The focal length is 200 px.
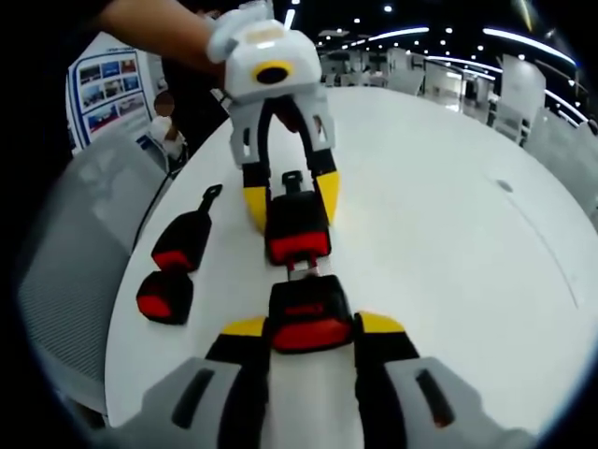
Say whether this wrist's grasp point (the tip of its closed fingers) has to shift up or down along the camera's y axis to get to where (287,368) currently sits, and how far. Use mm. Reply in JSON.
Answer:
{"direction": "down", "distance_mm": 27}

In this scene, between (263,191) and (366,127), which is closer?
(263,191)

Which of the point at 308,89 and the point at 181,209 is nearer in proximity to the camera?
the point at 308,89

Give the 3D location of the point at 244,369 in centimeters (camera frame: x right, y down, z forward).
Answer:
(-2.3, 5.2, 5.7)

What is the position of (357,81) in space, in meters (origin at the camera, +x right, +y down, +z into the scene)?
(1.385, -3.941, 4.070)

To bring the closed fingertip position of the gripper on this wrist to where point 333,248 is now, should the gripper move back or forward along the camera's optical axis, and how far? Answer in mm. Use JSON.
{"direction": "forward", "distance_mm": 44}

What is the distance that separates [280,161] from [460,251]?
0.925 feet

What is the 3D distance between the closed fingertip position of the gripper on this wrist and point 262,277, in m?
0.055

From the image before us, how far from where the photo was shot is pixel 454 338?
9.4 cm

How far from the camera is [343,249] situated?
6.59 inches

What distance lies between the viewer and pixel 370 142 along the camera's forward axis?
1.088 ft

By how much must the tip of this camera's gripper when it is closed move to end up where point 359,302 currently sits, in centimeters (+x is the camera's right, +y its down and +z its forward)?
(3.4, -0.9, 0.6)

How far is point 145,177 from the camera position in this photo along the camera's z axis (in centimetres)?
28.0

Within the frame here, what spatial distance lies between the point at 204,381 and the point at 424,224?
210mm

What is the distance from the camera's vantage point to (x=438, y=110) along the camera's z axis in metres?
0.627

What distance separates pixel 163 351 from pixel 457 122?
3.123 feet

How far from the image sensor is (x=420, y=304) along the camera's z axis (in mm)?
120

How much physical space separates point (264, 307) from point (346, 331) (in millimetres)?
67

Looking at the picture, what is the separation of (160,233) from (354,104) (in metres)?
0.763

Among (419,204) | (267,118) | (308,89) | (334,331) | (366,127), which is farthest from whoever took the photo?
(366,127)

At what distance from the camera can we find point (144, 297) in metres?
0.114

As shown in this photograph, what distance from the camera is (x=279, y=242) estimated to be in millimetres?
144

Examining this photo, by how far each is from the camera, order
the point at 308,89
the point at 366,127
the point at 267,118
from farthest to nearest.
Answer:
the point at 366,127 → the point at 267,118 → the point at 308,89

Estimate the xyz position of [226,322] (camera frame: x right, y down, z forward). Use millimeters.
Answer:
(-60, 71, 129)

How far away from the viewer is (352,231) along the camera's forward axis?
180 millimetres

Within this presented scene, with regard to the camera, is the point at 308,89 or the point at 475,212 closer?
the point at 308,89

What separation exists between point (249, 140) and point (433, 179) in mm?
242
